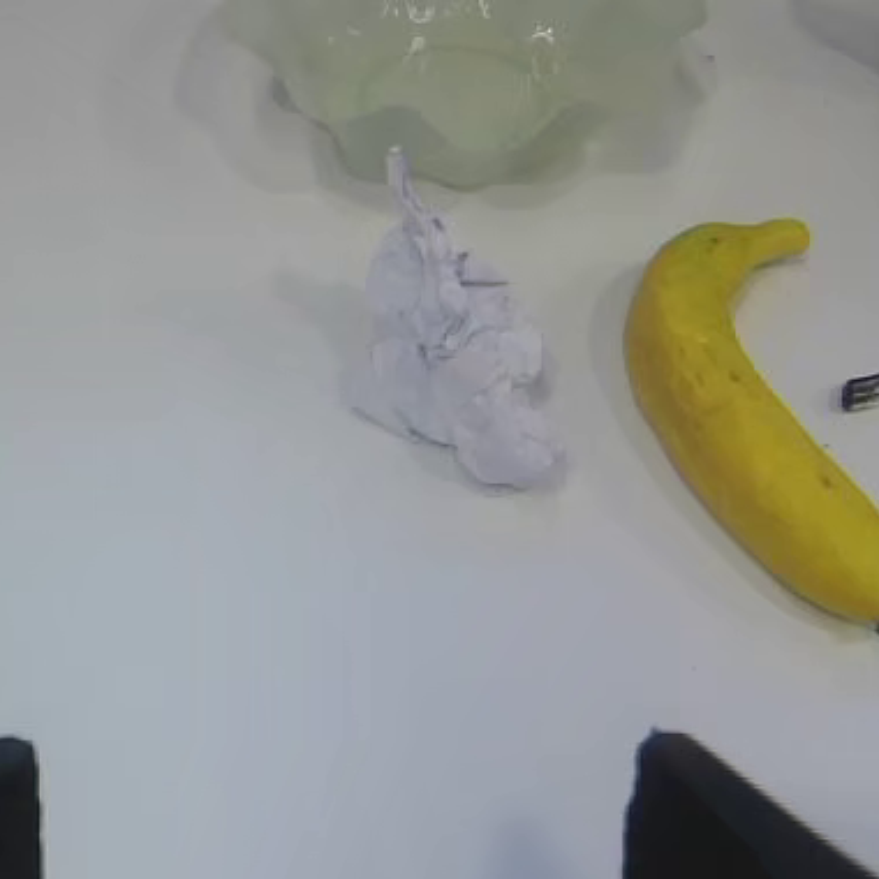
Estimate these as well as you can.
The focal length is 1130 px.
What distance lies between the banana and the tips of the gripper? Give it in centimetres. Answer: It measures 31.0 cm.
